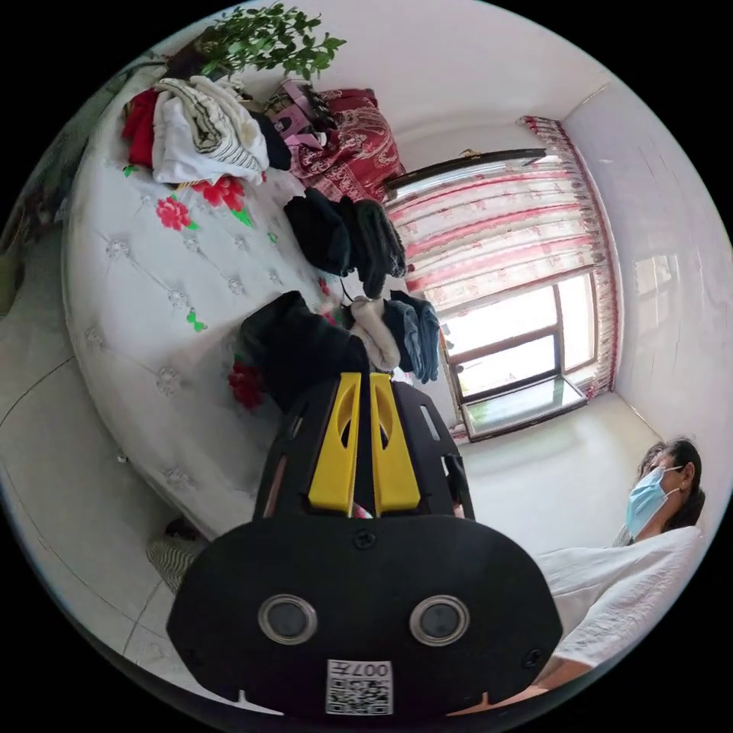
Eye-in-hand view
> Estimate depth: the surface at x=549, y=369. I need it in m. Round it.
about 1.99 m
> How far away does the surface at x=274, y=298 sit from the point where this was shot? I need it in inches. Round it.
about 15 in
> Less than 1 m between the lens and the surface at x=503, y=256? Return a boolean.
false
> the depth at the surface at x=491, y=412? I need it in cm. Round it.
about 218 cm
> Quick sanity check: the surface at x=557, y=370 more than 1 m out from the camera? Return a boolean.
true
